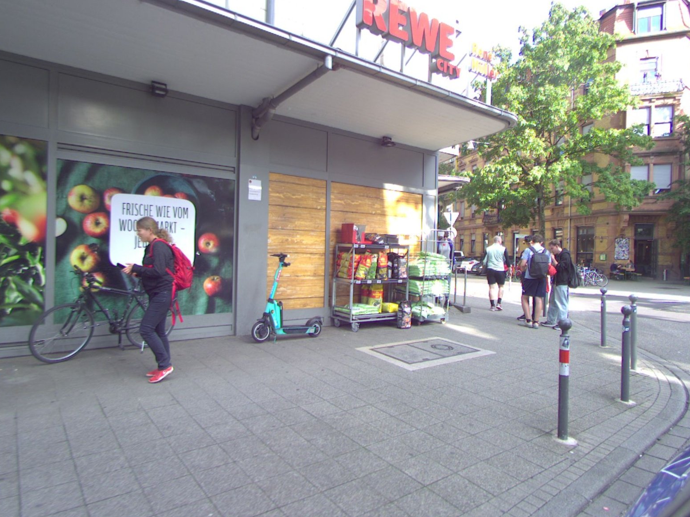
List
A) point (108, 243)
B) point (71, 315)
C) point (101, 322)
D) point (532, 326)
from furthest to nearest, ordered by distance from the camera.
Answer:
1. point (532, 326)
2. point (108, 243)
3. point (101, 322)
4. point (71, 315)

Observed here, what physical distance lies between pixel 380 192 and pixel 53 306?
5.65m

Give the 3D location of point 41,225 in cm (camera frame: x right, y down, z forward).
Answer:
(-361, -38, 506)

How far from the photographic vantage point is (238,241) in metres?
6.52

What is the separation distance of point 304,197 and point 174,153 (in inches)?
87.0

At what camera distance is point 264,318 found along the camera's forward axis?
6083 mm

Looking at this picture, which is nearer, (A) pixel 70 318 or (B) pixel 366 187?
(A) pixel 70 318

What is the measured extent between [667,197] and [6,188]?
113 ft

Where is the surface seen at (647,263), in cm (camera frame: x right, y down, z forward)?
(2198, 35, 3333)

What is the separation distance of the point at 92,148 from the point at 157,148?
779mm

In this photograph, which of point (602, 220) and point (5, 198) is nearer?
point (5, 198)

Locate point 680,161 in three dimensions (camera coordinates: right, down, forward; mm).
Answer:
(21032, -5905, 28767)

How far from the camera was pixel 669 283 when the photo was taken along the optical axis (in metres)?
25.5

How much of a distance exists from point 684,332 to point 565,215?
1141 inches

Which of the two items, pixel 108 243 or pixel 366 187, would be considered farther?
pixel 366 187

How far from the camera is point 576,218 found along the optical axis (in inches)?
1352

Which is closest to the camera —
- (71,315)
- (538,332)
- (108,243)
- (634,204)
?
(71,315)

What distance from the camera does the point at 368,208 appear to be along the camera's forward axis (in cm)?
822

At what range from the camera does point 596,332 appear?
8518 mm

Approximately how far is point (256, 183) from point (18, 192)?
3.04 m

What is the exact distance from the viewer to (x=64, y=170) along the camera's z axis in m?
5.17

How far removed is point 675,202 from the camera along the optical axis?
94.8 ft

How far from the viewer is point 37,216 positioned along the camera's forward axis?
5032 mm
